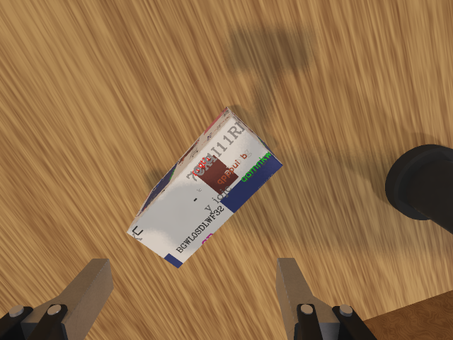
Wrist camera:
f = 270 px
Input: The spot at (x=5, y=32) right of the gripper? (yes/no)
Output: no
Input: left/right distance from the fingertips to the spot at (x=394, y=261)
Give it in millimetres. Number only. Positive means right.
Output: +242
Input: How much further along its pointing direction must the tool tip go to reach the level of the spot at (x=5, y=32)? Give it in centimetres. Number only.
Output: 16.2
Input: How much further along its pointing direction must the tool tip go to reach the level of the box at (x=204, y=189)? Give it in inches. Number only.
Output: 3.4
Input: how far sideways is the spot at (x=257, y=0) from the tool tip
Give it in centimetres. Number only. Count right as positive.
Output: +4.5
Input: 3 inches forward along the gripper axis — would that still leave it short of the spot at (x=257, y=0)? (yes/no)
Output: yes
